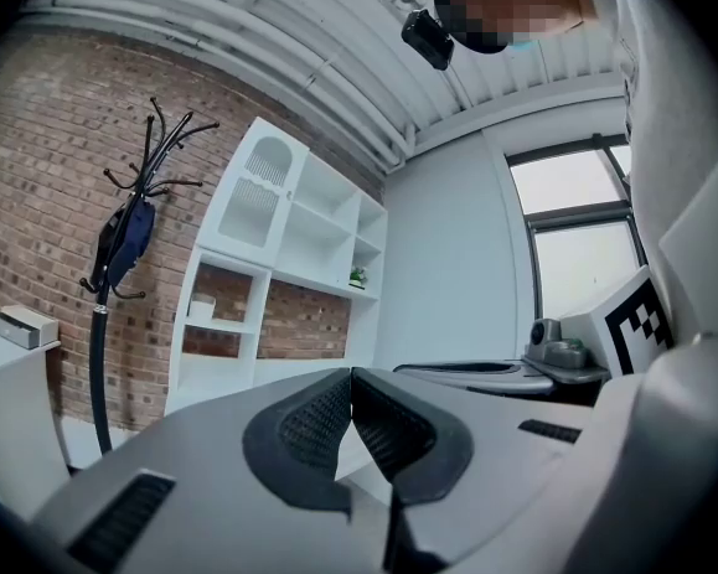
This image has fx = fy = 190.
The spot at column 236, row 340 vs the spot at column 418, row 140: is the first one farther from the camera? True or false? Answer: False.
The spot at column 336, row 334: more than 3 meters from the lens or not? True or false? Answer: False.
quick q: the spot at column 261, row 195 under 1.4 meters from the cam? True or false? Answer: True.
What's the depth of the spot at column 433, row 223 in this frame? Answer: 1.41 meters.
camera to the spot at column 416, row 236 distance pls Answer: 1.49 meters.
